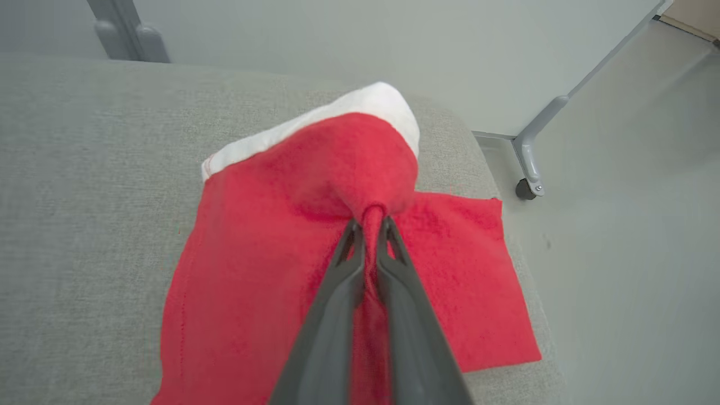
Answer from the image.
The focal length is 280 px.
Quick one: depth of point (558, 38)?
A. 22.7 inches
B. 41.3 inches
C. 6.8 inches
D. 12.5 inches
A.
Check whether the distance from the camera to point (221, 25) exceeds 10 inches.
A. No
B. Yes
B.
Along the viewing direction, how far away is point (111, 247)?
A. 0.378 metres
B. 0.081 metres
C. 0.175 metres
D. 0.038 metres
C.
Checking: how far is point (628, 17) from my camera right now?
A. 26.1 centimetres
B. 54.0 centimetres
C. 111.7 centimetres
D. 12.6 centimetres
B.
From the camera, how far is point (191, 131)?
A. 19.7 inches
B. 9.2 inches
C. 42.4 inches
B.
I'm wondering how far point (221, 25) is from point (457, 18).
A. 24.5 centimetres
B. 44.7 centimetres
B.
